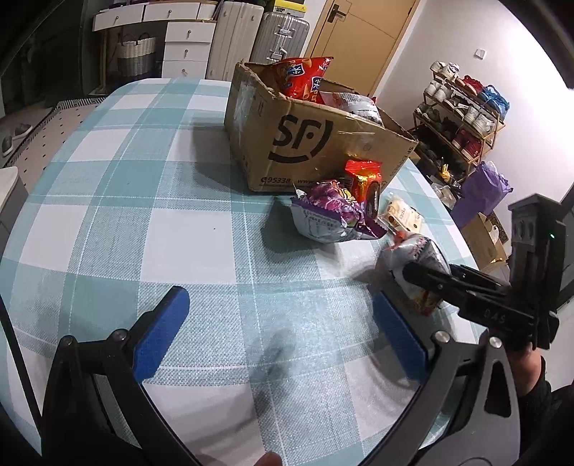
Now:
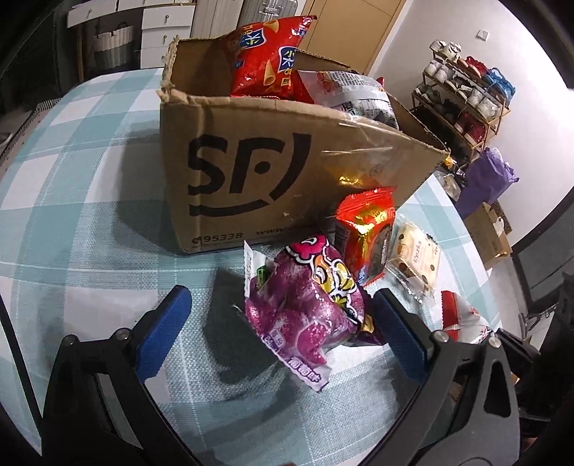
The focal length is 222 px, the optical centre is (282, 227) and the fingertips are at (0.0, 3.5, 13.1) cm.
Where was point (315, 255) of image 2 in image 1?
[333, 183]
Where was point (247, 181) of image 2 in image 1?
[301, 142]
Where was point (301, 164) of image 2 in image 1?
[327, 136]
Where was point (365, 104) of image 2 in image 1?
[361, 113]
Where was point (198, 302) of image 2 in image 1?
[259, 220]
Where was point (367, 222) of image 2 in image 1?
[364, 176]
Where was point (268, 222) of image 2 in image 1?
[305, 174]
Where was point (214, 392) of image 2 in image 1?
[264, 269]
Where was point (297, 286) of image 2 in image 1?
[325, 190]
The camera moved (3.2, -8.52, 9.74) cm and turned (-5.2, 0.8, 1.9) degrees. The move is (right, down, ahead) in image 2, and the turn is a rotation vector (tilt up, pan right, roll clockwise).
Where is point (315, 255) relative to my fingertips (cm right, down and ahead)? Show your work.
Match in image 1: (333, 183)
Lens distortion: small
With the camera's turn undone = (333, 183) rotated by (5.2, -0.8, -1.9) degrees = (329, 160)
Disparity in y = 160 - 255 = -95 px
Pixels from centre = 160 - 227 = -67 px
Depth = (focal length · move down - pixels from centre · move ahead) / disparity = (222 · (-8.52) - (-67) · 9.74) / (-95) = (-1891.44 - (-652.58)) / (-95) = -1238.86 / (-95) = 13.0 cm
Right of the camera = (x - centre x) · depth / focal length = (315 - 282) · 13.0 / 222 = 1.9 cm
Down from the camera = (y - centre y) · depth / focal length = (255 - 227) · 13.0 / 222 = 1.6 cm
From the fingertips = (right, down, depth) - fingertips = (1.9, 1.6, 13.0) - (0.0, 3.5, 13.1) = (1.9, -1.9, -0.1) cm
Between the fingers? maybe
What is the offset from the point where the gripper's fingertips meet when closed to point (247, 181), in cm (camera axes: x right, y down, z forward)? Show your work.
Match in image 1: (301, 142)
Lens distortion: too large to triangulate
Depth by eye ≈ 11.3 cm
Right of the camera = (x - centre x) · depth / focal length = (247 - 282) · 11.3 / 222 = -1.8 cm
Down from the camera = (y - centre y) · depth / focal length = (181 - 227) · 11.3 / 222 = -2.3 cm
From the fingertips = (right, down, depth) - fingertips = (-1.8, -2.3, 11.3) - (0.0, 3.5, 13.1) = (-1.8, -5.8, -1.8) cm
Between the fingers? no
